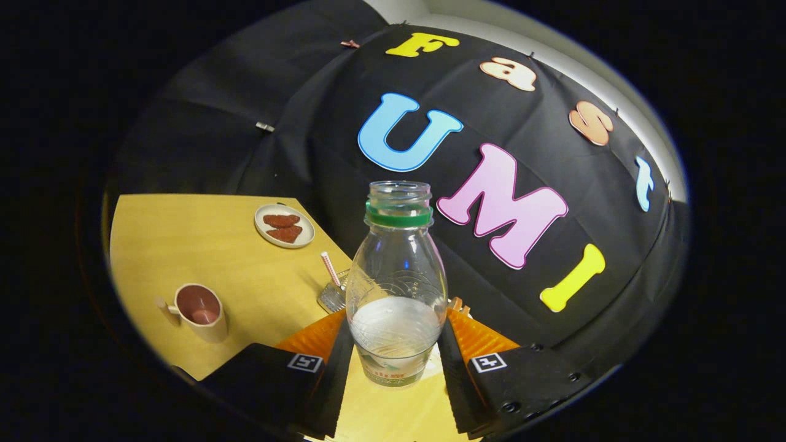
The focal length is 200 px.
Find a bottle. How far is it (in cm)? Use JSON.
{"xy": [396, 286], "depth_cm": 9.2}
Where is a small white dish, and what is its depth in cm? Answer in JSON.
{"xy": [274, 209], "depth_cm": 63.7}
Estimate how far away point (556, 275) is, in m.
0.487
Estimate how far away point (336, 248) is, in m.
0.701
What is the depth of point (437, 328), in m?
0.100
